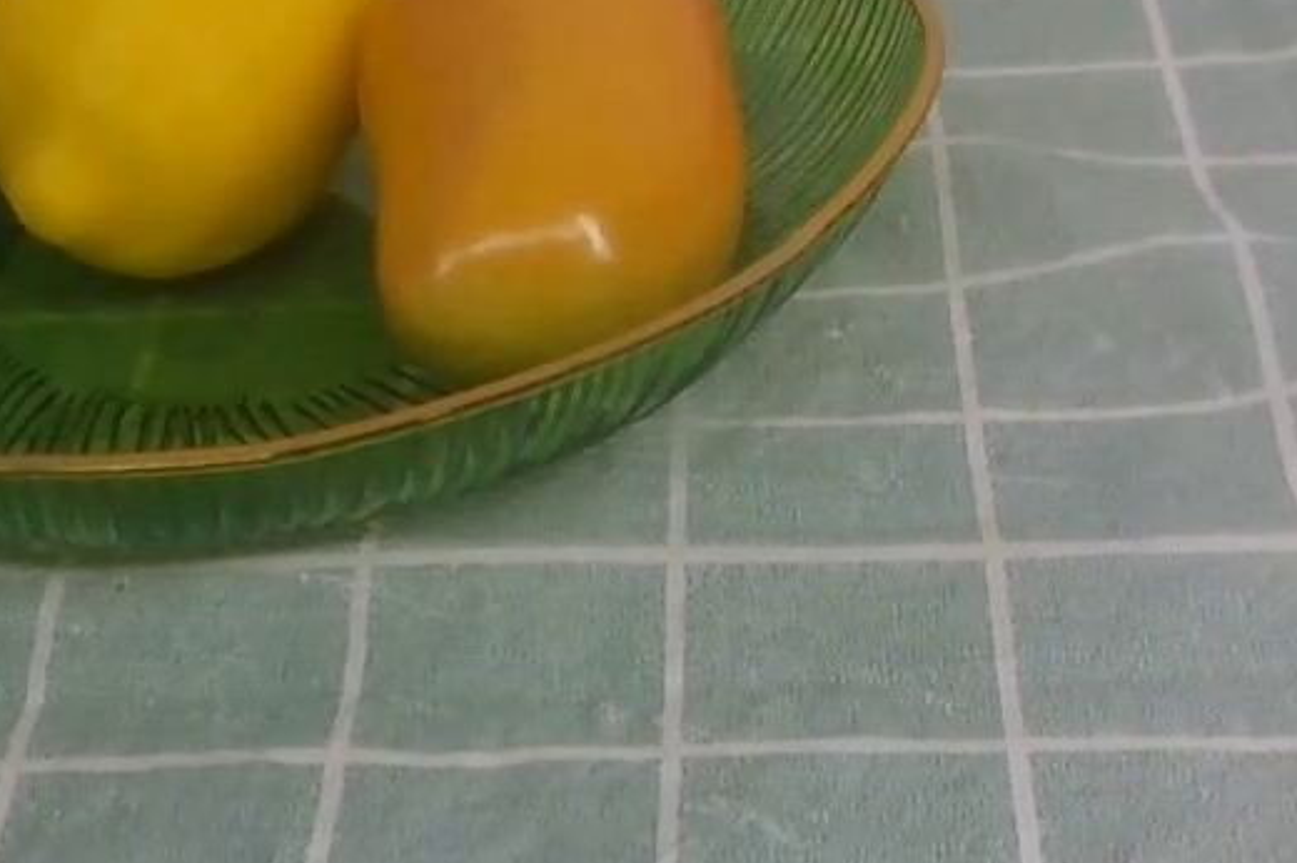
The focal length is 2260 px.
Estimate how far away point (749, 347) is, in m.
0.389
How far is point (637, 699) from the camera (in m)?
0.327
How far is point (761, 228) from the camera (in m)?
0.398
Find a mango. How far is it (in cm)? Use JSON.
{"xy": [554, 133], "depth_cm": 33.9}
